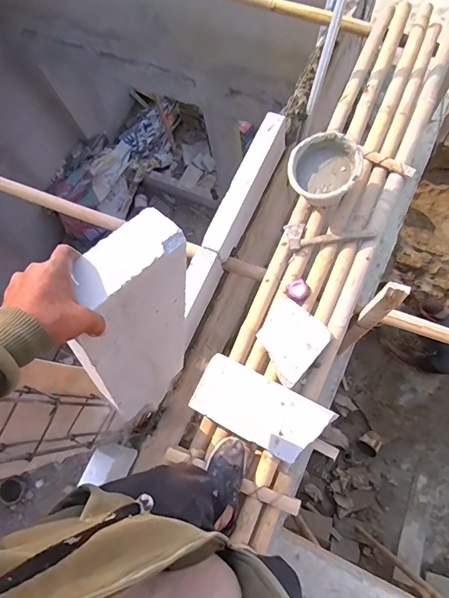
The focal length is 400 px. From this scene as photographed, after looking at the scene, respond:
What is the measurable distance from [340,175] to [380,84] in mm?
540

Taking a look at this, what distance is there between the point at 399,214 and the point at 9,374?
2.21 metres

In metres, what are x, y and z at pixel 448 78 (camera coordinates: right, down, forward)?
(0.951, -0.941, 1.720)

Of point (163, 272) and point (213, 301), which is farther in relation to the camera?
point (213, 301)

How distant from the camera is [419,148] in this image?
2311 millimetres

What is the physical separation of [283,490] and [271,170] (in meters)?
1.20

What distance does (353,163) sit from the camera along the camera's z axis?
4.823 feet

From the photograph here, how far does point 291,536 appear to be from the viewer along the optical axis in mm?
1958

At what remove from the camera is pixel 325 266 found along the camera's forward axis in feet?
4.89

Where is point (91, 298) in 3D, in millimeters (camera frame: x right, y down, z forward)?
(-166, 0, 502)

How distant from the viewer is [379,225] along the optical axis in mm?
1525

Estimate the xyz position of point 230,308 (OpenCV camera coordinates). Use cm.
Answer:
(2.7, 4.2, 185.0)

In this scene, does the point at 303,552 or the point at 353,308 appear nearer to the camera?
the point at 353,308

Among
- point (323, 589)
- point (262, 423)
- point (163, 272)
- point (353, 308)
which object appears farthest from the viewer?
point (323, 589)

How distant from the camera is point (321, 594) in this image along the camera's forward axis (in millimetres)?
1810

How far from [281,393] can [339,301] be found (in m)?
0.41

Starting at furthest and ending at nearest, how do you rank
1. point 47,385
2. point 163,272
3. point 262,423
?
point 262,423
point 47,385
point 163,272

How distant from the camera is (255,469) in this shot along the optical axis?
4.302 feet

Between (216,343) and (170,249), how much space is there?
1.29 metres

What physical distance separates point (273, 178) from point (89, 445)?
1.30 m

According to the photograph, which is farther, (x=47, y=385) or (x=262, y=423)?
(x=262, y=423)

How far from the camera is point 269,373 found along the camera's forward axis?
1.40 m

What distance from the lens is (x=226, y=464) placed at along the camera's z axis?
1.25 m
